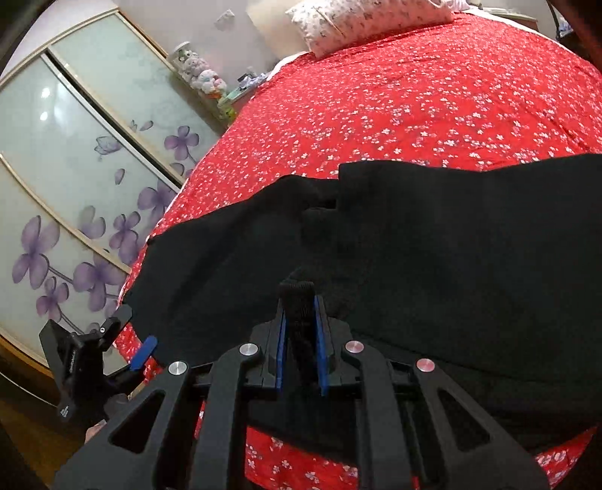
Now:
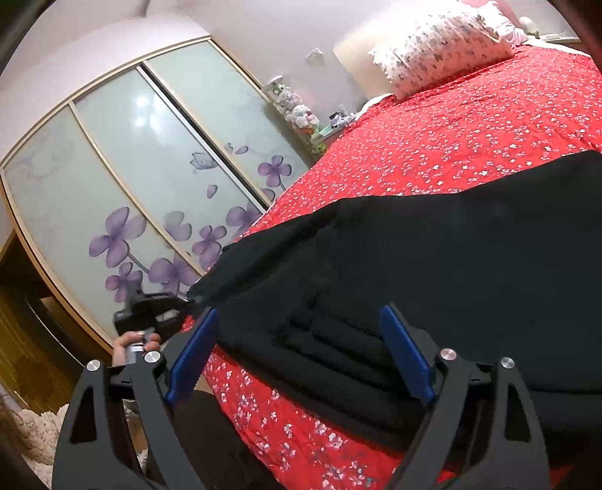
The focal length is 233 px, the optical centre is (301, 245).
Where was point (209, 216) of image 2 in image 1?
[120, 203]
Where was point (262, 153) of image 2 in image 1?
[167, 126]
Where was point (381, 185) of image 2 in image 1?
[318, 152]
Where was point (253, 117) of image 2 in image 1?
[158, 89]
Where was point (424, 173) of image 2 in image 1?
[373, 138]
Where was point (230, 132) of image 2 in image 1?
[134, 108]
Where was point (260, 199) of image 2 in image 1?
[170, 176]
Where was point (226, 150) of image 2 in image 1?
[131, 128]
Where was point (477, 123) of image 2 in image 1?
[425, 85]
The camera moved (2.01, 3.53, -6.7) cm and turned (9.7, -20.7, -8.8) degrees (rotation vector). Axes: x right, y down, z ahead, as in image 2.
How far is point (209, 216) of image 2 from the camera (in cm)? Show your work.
Same point in image 1: (120, 203)
Lens distortion: too large to triangulate
Depth: about 170.7 cm
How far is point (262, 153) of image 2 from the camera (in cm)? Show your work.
Same point in image 1: (167, 126)
Lens distortion: too large to triangulate
Depth: about 200.9 cm
